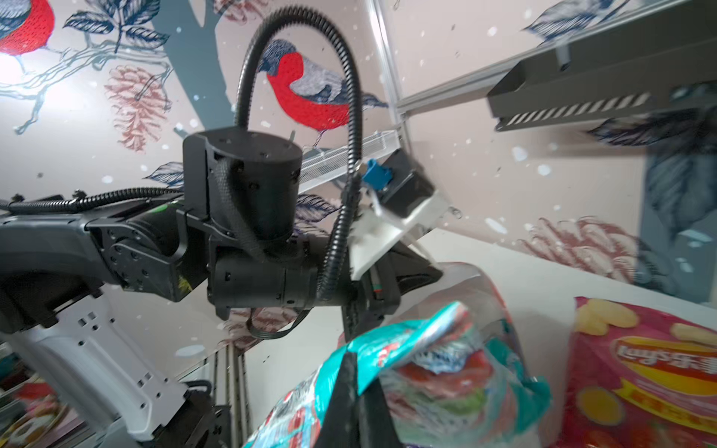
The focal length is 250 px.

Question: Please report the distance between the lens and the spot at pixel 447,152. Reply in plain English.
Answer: That's 753 mm.

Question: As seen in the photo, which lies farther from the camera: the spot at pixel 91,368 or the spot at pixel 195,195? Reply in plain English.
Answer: Farther: the spot at pixel 91,368

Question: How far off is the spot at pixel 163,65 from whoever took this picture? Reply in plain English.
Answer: Approximately 561 mm.

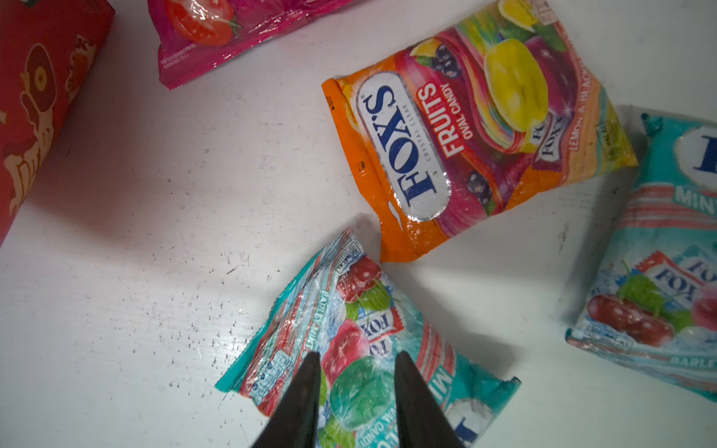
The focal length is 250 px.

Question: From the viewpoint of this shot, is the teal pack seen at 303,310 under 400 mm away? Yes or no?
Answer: Yes.

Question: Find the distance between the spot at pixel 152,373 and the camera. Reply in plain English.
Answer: Close to 208 mm.

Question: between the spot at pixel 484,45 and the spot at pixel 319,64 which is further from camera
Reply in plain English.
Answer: The spot at pixel 319,64 is further away.

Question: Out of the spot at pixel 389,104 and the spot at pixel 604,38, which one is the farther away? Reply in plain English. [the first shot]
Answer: The spot at pixel 389,104, by depth.

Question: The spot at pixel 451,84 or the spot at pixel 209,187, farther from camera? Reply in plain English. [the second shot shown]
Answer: That's the spot at pixel 209,187.

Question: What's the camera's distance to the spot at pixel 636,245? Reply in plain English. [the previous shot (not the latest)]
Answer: The spot at pixel 636,245 sits about 460 mm away.

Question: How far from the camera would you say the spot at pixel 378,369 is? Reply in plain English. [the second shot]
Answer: The depth is 148 mm.

